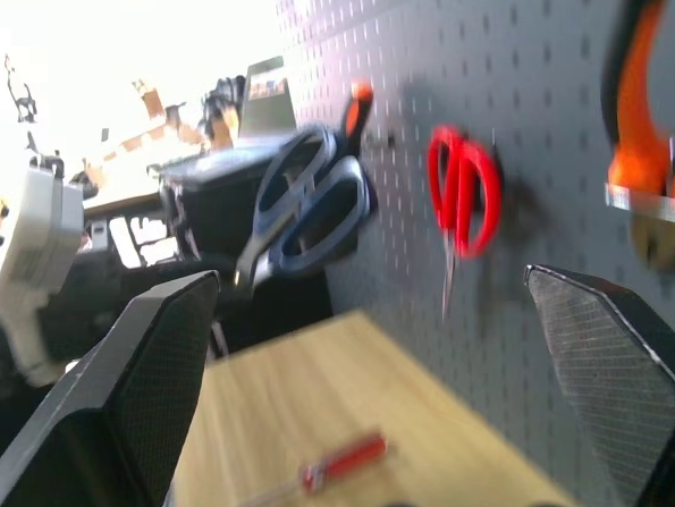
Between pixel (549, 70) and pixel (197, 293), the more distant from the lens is pixel (549, 70).
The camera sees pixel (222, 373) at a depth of 590 mm.
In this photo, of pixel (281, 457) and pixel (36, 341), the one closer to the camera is pixel (36, 341).
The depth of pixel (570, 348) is 89 mm.
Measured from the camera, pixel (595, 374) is 80 mm away.
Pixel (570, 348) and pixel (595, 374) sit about 9 mm from each other.
